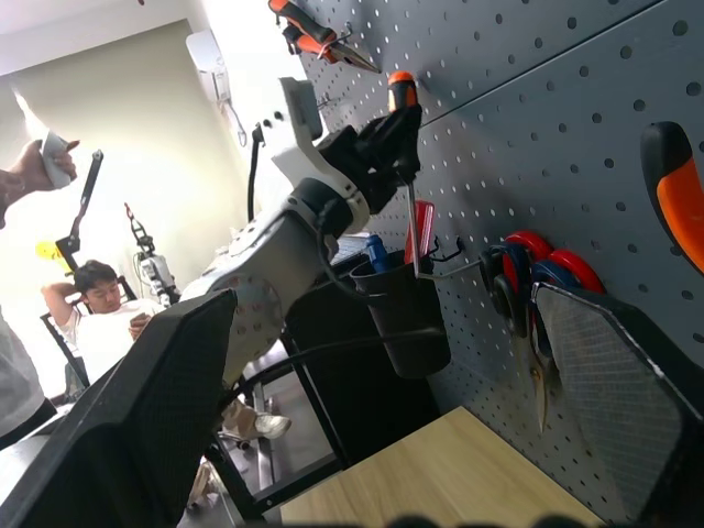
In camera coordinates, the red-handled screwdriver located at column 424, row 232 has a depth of 15.8 in.
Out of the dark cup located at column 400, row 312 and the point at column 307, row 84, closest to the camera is the point at column 307, row 84.
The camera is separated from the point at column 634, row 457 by 2.8 in.
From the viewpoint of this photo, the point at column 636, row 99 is 7.3 in away.
